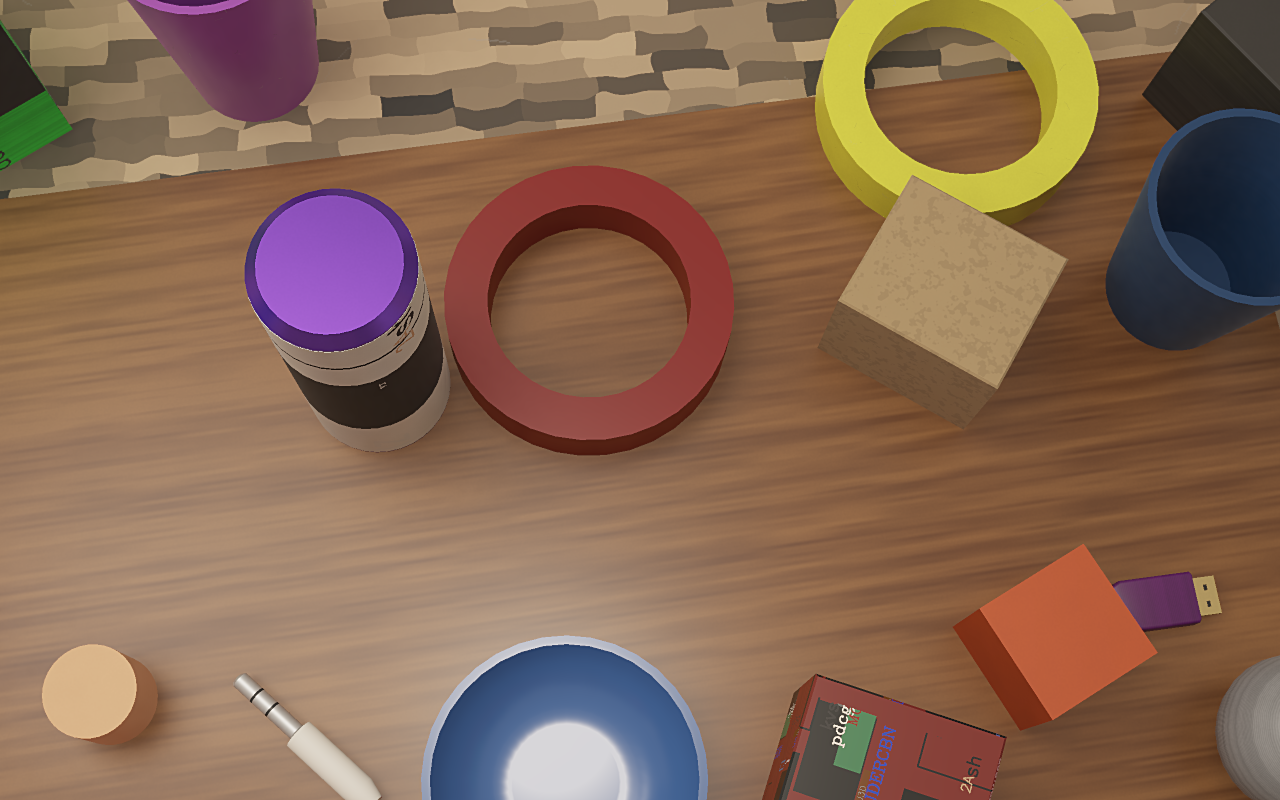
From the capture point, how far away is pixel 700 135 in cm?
67.0

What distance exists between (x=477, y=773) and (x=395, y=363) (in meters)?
0.156

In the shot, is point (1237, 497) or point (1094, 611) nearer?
point (1094, 611)

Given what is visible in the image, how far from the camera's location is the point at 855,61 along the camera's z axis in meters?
0.654

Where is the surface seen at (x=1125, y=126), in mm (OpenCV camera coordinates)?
(196, -111, 677)

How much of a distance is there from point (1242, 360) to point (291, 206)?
37.1 cm

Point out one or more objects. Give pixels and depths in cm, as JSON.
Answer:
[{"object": "cup", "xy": [1206, 230], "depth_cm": 65.3}, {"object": "plug", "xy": [312, 746], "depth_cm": 58.9}]

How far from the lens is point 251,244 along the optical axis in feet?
1.682

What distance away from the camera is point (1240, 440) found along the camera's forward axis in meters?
0.642

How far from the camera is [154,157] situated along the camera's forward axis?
660 mm

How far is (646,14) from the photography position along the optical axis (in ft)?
2.244

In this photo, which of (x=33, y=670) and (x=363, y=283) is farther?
(x=33, y=670)

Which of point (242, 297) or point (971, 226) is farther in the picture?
point (242, 297)

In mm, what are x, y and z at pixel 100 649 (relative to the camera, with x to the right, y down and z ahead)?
(-186, 86, 577)

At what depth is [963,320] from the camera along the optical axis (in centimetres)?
59.1

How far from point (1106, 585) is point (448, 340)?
259 mm

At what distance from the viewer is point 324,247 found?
0.510m

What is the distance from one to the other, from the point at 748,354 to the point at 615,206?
0.076 metres
